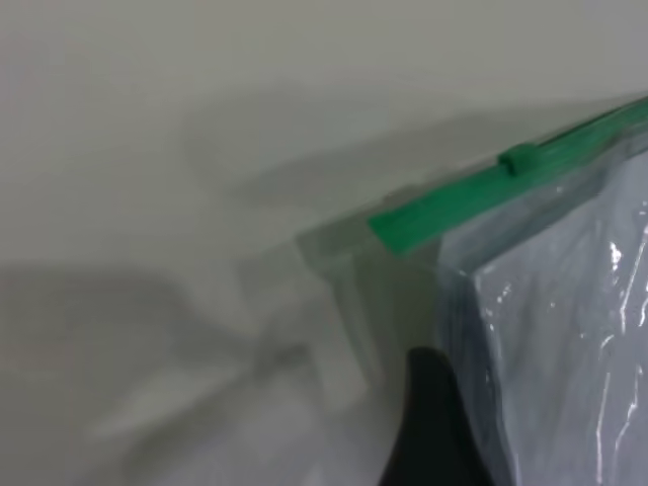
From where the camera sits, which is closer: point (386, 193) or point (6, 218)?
point (6, 218)

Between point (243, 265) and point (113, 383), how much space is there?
0.128 feet

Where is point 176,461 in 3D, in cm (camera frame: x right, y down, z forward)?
(-3.4, 4.7, 13.9)

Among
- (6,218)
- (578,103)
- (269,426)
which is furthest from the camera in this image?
(578,103)

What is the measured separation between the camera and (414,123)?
0.600 ft

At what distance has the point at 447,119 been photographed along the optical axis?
0.627 ft

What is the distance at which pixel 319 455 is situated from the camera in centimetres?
15.6

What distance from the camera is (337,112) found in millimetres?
169

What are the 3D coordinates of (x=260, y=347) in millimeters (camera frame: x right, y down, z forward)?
(-17, 24, 151)

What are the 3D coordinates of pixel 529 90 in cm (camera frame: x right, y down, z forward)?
(6.8, -5.5, 21.6)

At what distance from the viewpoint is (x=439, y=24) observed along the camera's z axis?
19.5cm

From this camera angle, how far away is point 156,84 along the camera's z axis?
145mm

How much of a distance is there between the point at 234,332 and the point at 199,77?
0.06 meters

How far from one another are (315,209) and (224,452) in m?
0.06

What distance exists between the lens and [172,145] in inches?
5.71

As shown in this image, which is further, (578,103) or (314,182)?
(578,103)

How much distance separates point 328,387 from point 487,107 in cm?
10.6

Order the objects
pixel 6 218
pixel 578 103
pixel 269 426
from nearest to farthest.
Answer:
pixel 6 218 < pixel 269 426 < pixel 578 103

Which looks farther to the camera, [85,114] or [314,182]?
[314,182]

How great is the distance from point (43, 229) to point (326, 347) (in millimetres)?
73

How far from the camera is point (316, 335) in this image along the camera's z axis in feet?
0.52

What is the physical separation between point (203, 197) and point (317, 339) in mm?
46

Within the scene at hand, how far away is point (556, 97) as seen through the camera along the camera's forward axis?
223 millimetres
